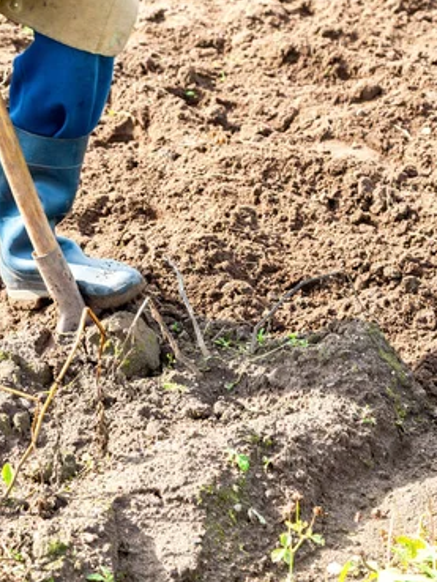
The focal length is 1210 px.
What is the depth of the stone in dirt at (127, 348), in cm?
317.0
